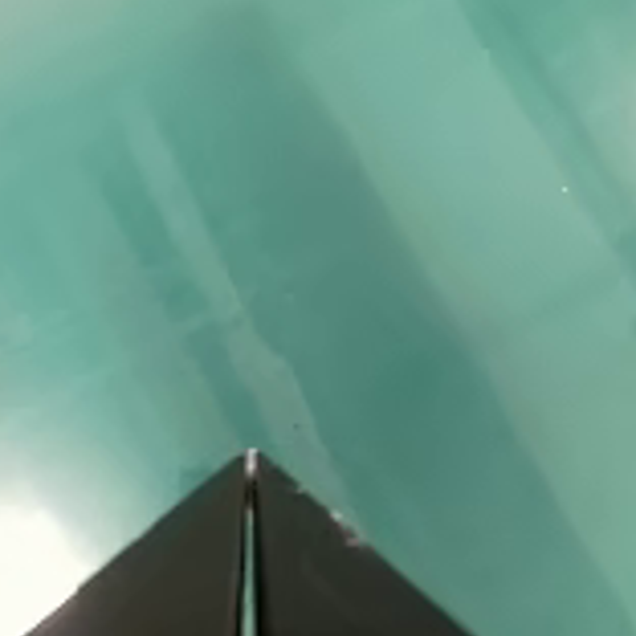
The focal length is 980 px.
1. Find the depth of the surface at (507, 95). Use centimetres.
Approximately 48.6 centimetres.
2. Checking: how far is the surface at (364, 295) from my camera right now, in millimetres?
Approximately 459 millimetres.
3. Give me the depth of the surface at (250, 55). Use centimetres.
Approximately 47.8 centimetres.
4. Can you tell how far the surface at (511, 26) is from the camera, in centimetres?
Approximately 49.4 centimetres.
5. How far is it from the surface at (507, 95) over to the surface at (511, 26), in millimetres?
Approximately 37 millimetres.
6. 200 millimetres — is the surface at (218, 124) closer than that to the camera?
No.
